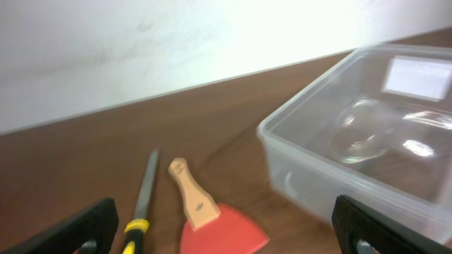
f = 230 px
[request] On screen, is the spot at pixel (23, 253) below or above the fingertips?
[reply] below
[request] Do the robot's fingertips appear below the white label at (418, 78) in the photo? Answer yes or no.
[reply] yes
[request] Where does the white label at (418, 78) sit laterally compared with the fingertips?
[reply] 31.3 centimetres to the right
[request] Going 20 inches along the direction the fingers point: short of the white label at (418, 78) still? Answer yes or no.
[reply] no
